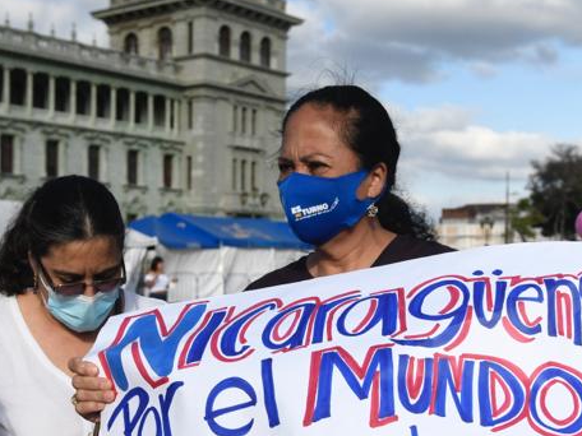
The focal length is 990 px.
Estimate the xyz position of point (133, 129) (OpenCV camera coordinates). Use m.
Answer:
(-9.51, -5.31, 59.55)

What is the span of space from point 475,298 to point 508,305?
0.24 ft

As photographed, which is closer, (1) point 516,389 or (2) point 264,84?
(1) point 516,389

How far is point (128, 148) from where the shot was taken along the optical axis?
196 ft

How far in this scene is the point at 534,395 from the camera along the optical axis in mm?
2063

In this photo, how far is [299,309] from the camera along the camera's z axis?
2.28 metres

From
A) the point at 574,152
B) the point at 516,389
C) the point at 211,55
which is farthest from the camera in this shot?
the point at 211,55

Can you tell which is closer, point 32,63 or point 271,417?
point 271,417

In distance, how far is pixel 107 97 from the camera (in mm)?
59344

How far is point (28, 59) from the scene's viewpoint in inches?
2141

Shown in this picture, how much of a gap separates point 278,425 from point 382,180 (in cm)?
76

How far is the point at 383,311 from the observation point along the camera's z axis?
2.23 m

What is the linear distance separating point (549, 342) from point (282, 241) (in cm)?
3026

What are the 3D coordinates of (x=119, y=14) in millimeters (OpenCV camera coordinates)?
(-11610, -13665, 67306)

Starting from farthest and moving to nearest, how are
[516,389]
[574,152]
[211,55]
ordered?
[211,55], [574,152], [516,389]

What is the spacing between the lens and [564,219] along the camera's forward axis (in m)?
47.2

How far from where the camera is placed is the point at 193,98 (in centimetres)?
6296

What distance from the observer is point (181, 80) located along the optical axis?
207 ft

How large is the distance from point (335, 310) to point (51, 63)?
183 feet

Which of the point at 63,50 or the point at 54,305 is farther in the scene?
the point at 63,50

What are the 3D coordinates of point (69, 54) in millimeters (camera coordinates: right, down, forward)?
(-12632, -9306, 56513)

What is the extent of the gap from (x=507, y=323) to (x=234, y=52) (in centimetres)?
6453

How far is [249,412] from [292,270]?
53 centimetres
